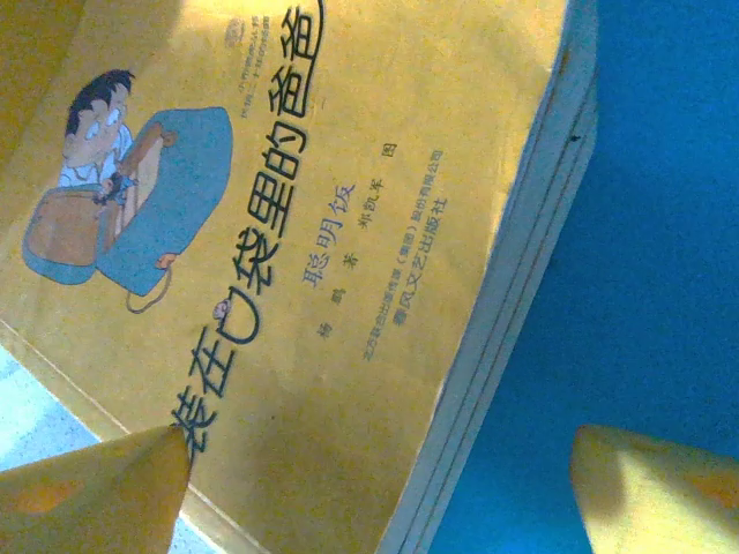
[request] Range to the surface at column 60, row 166? No need to be exact.
[reply] About 173 mm.
[request] Seen from the camera, which is farther off, the surface at column 88, row 478 or the surface at column 356, row 72?
[reply] The surface at column 356, row 72 is further.
[request] What's the depth of the surface at column 621, row 423 in this frame? No need to be exact.
[reply] 111 mm.
